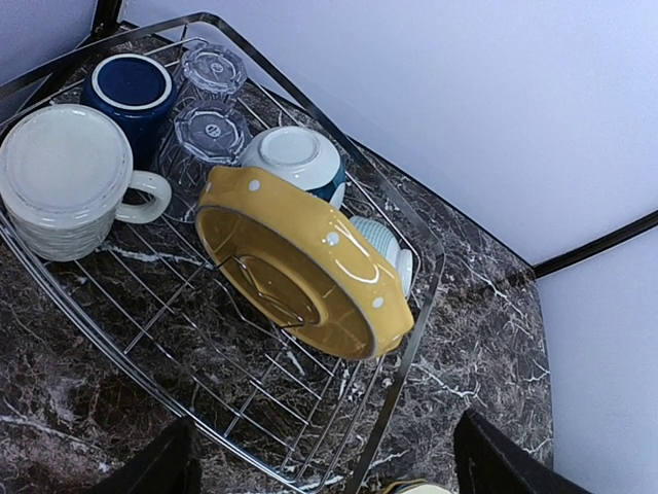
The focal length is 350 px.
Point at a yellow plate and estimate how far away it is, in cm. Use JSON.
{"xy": [351, 288], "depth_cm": 19.2}
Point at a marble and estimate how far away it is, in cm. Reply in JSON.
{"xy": [76, 417], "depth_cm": 21.7}
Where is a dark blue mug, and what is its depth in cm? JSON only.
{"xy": [129, 86], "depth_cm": 23.6}
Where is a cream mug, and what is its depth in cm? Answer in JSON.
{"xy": [67, 174], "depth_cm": 18.6}
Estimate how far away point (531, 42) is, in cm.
39.5
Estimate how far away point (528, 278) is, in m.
0.838
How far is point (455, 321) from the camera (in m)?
0.555
